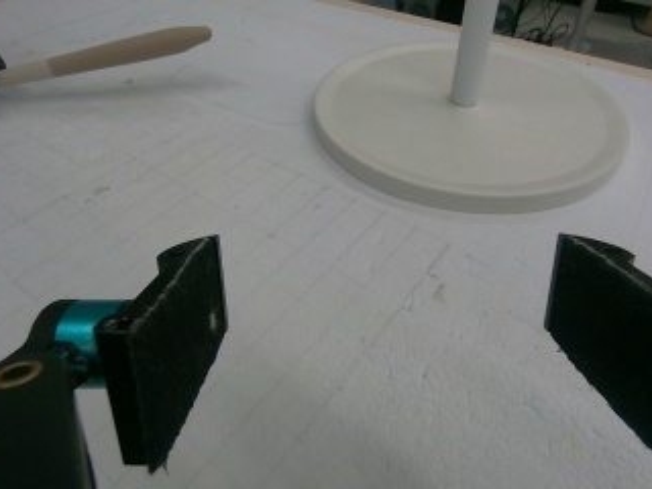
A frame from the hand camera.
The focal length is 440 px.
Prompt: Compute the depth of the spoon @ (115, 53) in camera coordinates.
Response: About 33.2 cm

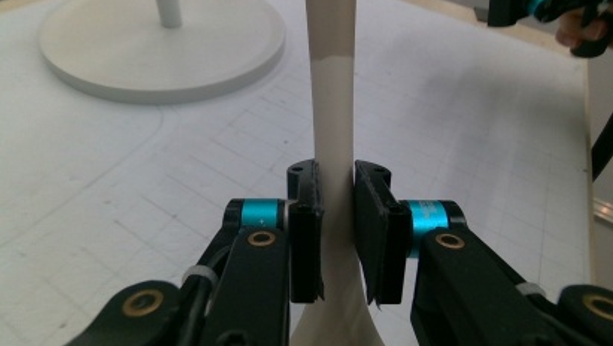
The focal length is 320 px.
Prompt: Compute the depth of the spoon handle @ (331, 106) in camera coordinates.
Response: About 9.5 cm

